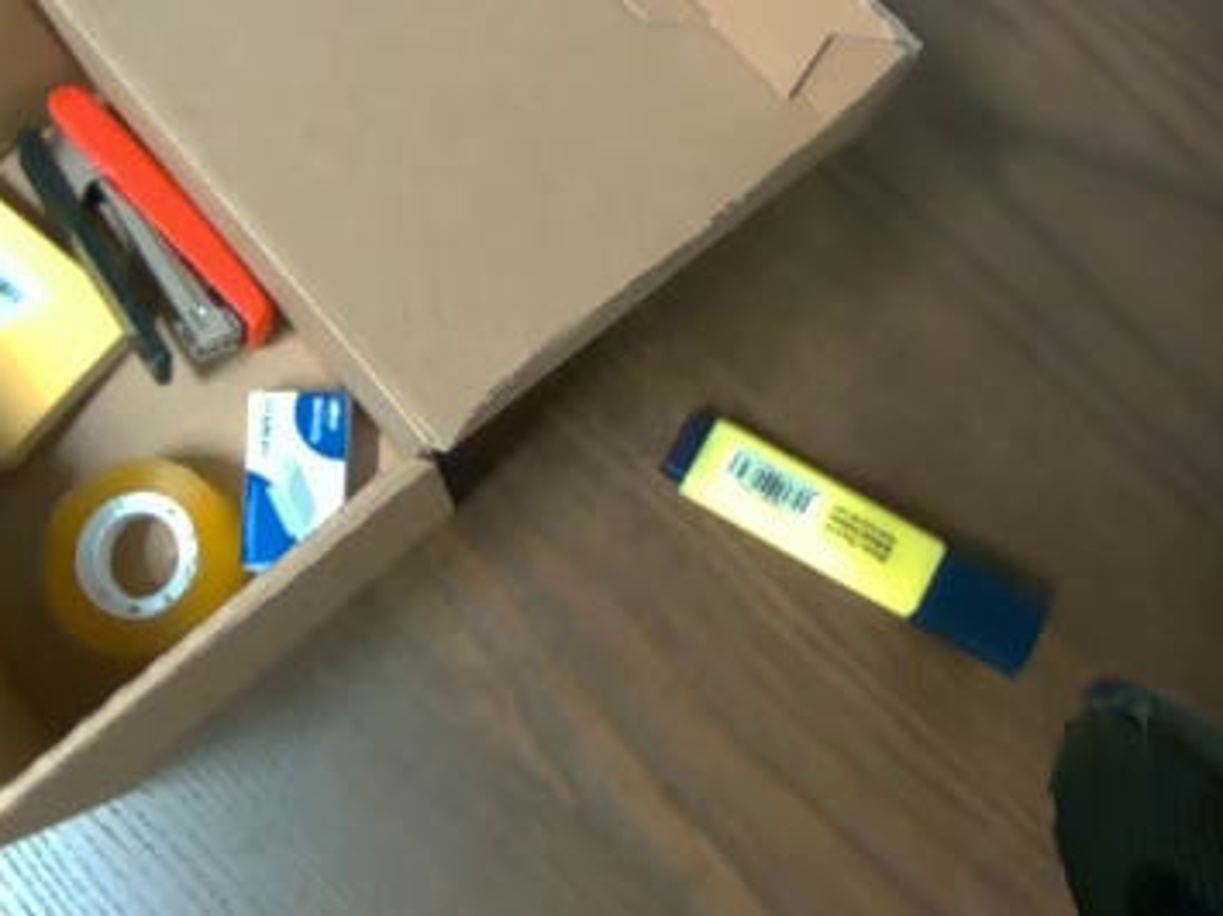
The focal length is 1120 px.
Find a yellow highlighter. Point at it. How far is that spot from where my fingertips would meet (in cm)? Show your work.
Where the fingertips would meet: pixel (500, 777), depth ≈ 9.5 cm
Yellow highlighter: pixel (732, 473), depth ≈ 32.8 cm
Ahead = object depth − fingertip depth = 32.8 − 9.5 = 23.3 cm
Right of the fingertips ≈ 6.7 cm
Down from the fingertips ≈ -0.4 cm
Distance = √(ahead² + right² + down²) = √(23.3² + 6.7² + (-0.4)²) = 24.2 cm
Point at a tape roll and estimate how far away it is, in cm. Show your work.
Location: (142, 494)
Edge pixels: (65, 630), (209, 486)
Size in the image = √((209 − 65)² + (630 − 486)²) = 204 px
True size ≈ 5.6 cm
Distance = focal length × true size / size in the image = 1120 × 5.6 / 204 = 30.7 cm
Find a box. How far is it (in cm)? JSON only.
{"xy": [480, 46], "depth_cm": 27.9}
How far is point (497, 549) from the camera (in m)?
0.338
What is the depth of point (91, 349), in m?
0.339
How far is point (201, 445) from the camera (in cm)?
34.3
